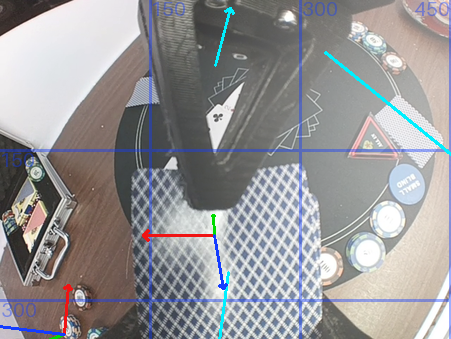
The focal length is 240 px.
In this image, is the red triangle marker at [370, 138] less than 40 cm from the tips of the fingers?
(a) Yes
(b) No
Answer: (a)
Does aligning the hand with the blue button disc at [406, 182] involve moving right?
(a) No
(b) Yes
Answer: (b)
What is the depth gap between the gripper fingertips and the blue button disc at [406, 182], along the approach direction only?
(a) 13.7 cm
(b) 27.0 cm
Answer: (a)
